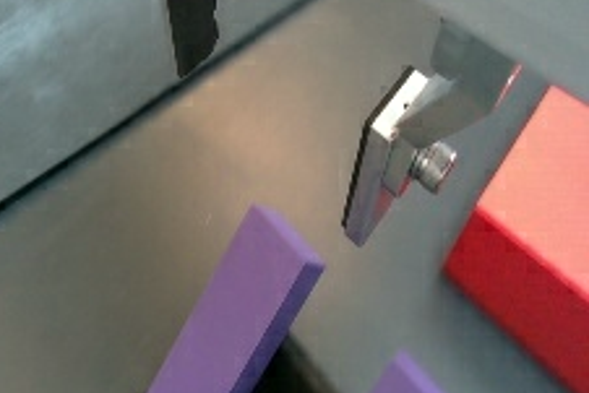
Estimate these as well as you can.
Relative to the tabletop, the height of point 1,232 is 0 inches.
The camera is 9 inches above the tabletop.
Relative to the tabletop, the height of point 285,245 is 4 inches.
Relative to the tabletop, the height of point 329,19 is 0 inches.
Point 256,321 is 3 inches above the tabletop.
